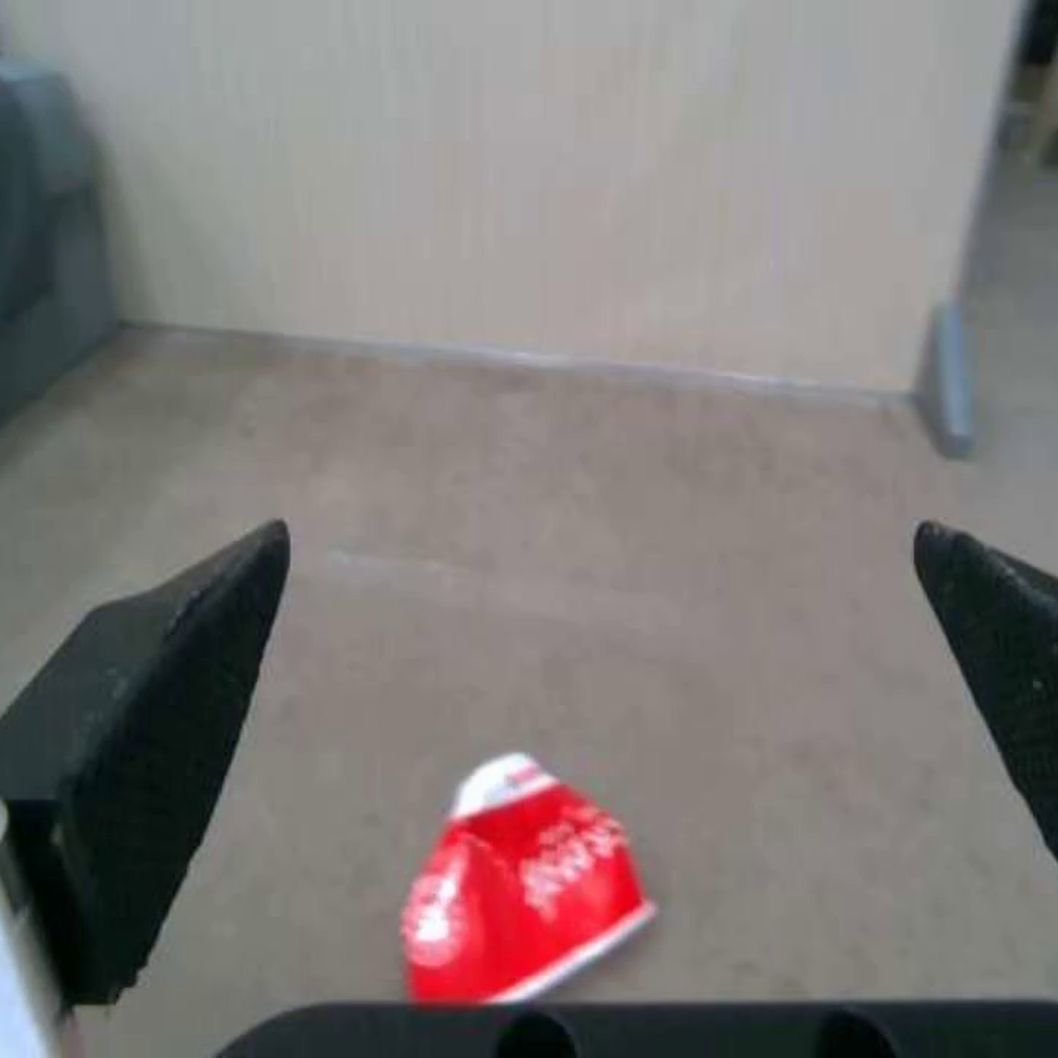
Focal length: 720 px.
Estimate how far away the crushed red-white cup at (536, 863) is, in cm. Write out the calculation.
Physical size: about 15.1 cm
Endpoints: (403, 944), (611, 818)
Size in pixels = sqrt((611 - 403)^2 + (944 - 818)^2) = 243 px
Depth = focal length * physical size / size in pixels = 720 * 15.1 / 243 = 44.7 cm
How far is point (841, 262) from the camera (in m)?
1.01
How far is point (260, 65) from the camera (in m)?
0.97
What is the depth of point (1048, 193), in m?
2.09
